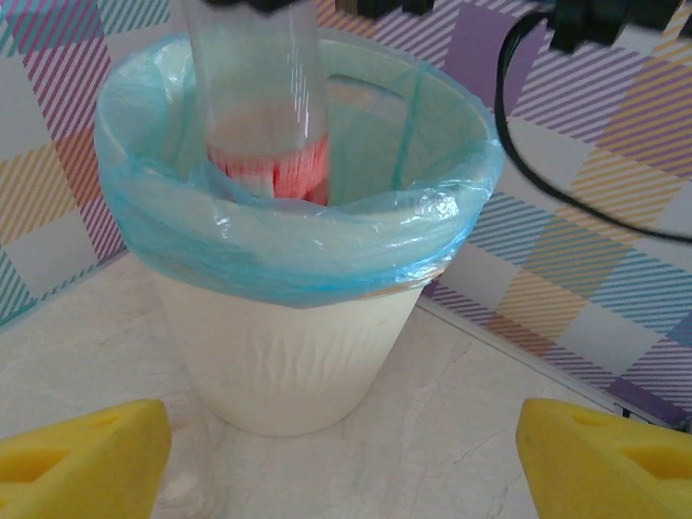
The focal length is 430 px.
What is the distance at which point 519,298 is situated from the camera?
0.571 metres

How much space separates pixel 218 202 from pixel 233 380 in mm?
194

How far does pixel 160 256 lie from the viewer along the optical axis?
0.752 feet

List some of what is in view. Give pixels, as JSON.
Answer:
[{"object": "clear plastic bottle", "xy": [265, 108]}]

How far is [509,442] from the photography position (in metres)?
0.451

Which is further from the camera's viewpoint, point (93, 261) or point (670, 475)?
point (93, 261)

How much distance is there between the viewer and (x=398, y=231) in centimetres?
21.5

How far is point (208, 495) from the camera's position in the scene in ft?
1.223

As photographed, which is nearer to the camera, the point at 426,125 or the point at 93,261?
the point at 426,125

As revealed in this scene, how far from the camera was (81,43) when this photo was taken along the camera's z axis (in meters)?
0.425

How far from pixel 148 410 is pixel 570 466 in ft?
0.262

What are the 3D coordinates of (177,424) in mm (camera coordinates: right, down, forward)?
(-156, 158, 407)

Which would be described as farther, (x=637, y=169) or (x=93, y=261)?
(x=93, y=261)

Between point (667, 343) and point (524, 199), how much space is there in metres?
0.240

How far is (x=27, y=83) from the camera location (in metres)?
0.400

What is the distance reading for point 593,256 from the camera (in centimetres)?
48.6

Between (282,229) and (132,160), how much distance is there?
86 mm

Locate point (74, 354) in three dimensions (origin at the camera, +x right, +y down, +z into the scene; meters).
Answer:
(-0.287, 0.101, 0.454)
